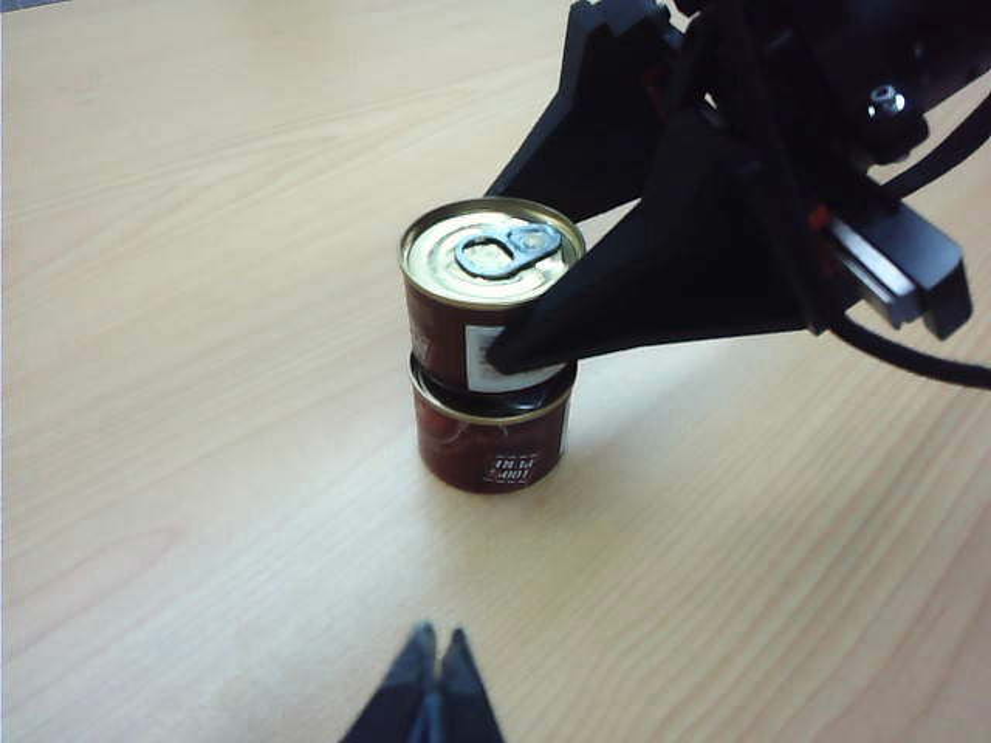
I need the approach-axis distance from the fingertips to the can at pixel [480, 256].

Approx. 5.2 inches.

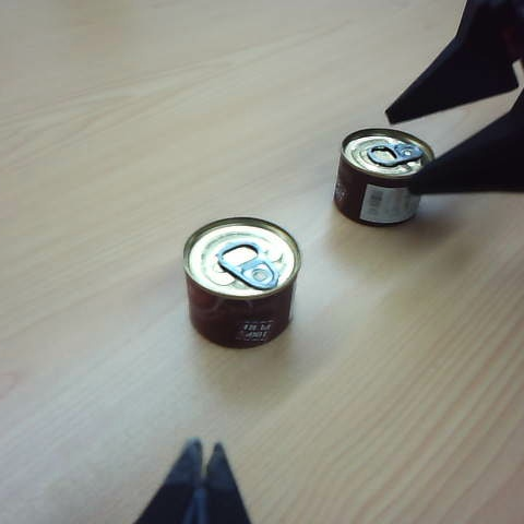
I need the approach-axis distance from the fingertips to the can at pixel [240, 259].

Approx. 5.4 inches.

